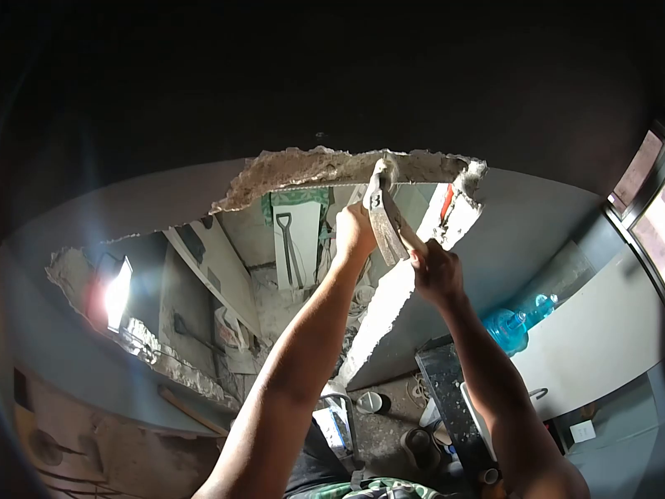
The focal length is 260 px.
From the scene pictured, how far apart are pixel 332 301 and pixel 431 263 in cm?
16.8

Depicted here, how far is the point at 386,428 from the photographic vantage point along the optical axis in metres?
1.911

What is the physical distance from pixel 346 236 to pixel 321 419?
0.913 m

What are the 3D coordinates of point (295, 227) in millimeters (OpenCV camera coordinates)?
(-359, -214, 2463)

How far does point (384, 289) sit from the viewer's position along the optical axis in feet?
2.799

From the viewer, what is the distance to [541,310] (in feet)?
3.840

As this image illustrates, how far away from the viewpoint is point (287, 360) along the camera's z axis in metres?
0.305

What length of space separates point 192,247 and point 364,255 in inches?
52.26

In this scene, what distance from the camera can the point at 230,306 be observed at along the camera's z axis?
1947mm

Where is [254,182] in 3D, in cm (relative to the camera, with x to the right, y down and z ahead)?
(-11.5, -9.7, 35.0)

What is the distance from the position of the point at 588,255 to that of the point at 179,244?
7.611 ft

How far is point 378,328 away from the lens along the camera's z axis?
0.981 meters

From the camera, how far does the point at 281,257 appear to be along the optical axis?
100.15 inches

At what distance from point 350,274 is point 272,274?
9.476 ft

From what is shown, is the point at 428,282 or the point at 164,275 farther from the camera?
the point at 164,275

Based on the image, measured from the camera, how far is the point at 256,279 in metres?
3.175

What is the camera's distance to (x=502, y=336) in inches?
42.72

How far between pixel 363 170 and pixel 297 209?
1968 mm

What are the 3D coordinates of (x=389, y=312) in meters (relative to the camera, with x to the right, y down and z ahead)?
(0.197, 0.221, 0.858)

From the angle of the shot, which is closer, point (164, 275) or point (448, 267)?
point (448, 267)
